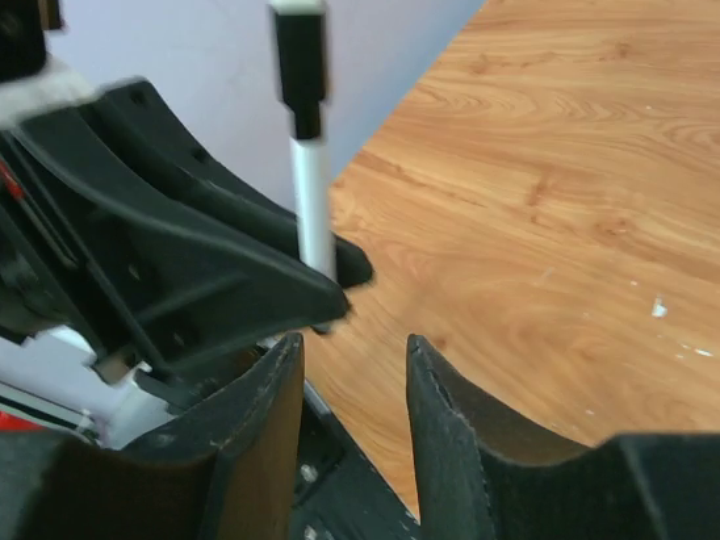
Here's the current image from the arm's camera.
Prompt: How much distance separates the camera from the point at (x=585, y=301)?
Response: 0.388 m

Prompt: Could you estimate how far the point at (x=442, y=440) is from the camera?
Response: 0.088 m

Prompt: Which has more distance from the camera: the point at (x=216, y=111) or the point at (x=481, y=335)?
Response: The point at (x=216, y=111)

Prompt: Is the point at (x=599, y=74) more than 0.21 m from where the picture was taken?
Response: Yes

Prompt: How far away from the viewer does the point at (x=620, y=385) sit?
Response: 0.337 m

